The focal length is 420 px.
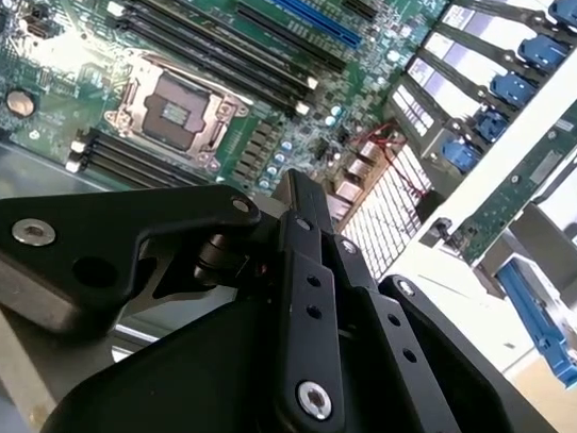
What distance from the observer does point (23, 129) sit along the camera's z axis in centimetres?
34.3

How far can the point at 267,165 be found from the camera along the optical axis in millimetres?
361

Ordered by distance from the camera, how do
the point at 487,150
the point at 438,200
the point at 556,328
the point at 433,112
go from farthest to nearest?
the point at 556,328
the point at 433,112
the point at 438,200
the point at 487,150

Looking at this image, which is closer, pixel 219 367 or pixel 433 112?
pixel 219 367

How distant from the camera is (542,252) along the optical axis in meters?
0.34

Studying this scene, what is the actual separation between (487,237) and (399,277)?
0.829 feet

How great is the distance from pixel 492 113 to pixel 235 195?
0.574 ft

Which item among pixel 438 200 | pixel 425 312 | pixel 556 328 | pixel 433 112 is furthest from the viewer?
pixel 556 328

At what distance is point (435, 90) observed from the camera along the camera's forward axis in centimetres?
27.6

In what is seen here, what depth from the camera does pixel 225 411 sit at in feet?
0.21

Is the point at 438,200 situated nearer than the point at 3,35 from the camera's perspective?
Yes

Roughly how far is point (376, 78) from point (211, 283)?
0.870 feet

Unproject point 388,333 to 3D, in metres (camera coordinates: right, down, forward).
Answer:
(0.020, 0.024, 0.086)

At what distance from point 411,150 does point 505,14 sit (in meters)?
0.09

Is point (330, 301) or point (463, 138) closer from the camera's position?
point (330, 301)

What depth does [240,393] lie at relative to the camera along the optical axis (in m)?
0.07

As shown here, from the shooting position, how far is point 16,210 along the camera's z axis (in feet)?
0.23

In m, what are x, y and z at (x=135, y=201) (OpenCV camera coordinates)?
(-0.033, -0.003, 0.089)

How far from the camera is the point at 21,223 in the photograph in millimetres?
69

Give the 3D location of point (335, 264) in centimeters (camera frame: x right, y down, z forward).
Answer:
(1.3, 1.3, 11.4)

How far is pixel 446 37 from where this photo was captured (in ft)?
0.94

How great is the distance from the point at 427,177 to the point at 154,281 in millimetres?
212

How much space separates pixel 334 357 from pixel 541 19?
0.694 feet
